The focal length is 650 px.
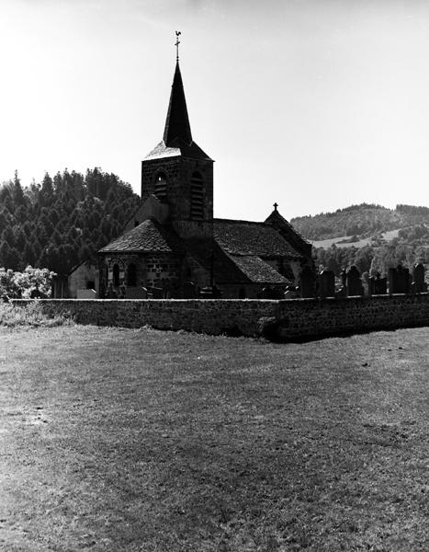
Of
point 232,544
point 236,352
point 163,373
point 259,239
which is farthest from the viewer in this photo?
point 259,239

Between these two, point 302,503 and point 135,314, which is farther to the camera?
point 135,314

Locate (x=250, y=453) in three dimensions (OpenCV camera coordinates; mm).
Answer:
(513, 2534, 9336)

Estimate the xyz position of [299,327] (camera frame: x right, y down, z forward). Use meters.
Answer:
(2.81, 1.71, 21.47)

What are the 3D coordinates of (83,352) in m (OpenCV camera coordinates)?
(-3.66, 2.14, 18.16)

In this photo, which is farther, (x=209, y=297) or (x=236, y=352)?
(x=209, y=297)

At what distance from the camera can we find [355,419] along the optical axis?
11148mm

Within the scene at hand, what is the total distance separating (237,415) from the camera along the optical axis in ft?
36.7

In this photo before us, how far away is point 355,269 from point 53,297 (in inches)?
682

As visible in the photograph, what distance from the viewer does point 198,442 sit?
32.0 feet

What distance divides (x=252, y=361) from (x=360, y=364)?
2733mm

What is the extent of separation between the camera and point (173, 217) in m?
38.0

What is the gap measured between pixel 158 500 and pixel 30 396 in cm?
555

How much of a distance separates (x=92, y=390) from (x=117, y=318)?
11601 millimetres

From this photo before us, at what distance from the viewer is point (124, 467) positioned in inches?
344

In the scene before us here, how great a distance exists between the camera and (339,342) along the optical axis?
20.4 metres

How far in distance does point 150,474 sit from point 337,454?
2.72m

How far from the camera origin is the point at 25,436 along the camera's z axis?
9914 mm

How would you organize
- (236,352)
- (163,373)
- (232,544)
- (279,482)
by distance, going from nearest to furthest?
(232,544) → (279,482) → (163,373) → (236,352)

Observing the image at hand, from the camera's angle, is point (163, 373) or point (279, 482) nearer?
point (279, 482)

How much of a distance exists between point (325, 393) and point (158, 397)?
3319 mm

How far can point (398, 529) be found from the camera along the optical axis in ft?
24.2

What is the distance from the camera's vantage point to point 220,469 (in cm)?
876
